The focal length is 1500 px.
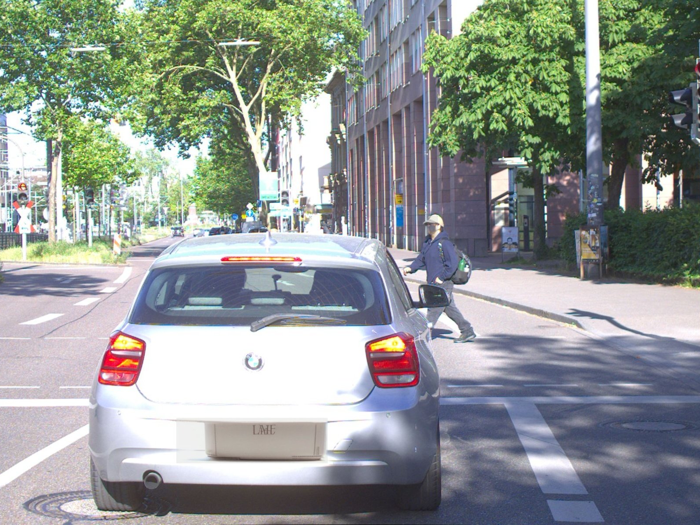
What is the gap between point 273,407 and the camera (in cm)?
743

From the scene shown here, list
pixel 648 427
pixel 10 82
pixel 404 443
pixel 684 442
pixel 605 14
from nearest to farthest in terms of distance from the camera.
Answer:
pixel 404 443, pixel 684 442, pixel 648 427, pixel 605 14, pixel 10 82

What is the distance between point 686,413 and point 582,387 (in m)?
2.00

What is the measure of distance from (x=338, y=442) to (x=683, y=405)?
6.33 meters

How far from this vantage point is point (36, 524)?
7.47m

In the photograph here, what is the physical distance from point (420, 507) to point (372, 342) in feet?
3.14

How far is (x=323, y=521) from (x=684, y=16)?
2650 cm

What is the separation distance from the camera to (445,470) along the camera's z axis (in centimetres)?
859

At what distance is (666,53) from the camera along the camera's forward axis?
37.8 metres

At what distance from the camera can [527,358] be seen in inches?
667

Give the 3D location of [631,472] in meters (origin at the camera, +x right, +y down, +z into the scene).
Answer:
(1.67, 1.24, 8.91)

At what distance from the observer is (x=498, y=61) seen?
133ft

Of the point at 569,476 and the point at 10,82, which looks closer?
the point at 569,476

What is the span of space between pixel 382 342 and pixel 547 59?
31637 millimetres

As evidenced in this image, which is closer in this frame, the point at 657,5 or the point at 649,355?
the point at 649,355

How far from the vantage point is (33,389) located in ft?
44.0

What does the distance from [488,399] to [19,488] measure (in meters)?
5.36

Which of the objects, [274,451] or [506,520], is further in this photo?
[506,520]

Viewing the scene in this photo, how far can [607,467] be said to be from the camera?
928 cm

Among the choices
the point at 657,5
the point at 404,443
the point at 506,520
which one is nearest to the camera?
the point at 404,443

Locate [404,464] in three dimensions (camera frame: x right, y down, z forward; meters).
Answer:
(0.25, 0.92, 6.91)

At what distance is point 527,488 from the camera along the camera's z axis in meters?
8.52

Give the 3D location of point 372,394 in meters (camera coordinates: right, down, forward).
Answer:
(0.10, 0.61, 7.02)
